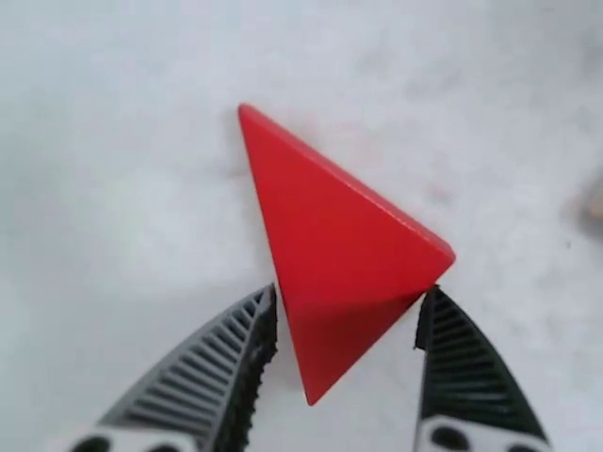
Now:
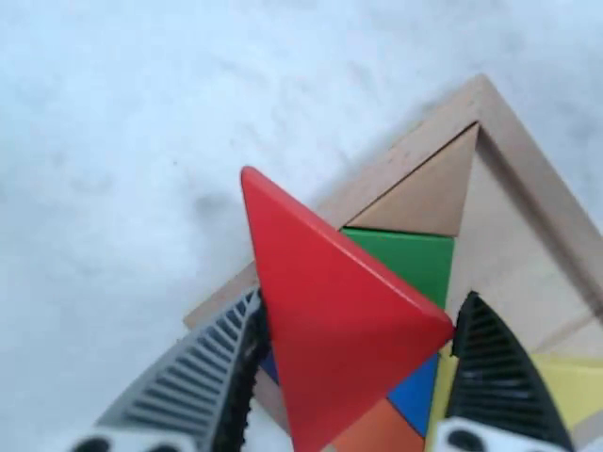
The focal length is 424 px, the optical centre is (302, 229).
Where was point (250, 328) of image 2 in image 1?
on the gripper
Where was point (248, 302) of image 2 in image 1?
on the gripper
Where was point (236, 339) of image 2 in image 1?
on the gripper
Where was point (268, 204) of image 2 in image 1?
moved
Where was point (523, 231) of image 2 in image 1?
out of view
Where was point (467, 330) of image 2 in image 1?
on the gripper
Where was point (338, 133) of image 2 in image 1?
out of view
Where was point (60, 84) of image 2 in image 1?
out of view
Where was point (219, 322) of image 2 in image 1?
on the gripper
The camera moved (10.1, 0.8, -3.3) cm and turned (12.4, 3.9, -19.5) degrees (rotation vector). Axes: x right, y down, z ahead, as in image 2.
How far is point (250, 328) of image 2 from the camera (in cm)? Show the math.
In image 1: it moves with the camera, so can't triangulate
Estimated depth: about 10.8 cm
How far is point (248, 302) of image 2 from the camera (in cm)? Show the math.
In image 1: it moves with the camera, so can't triangulate
Estimated depth: about 11.7 cm
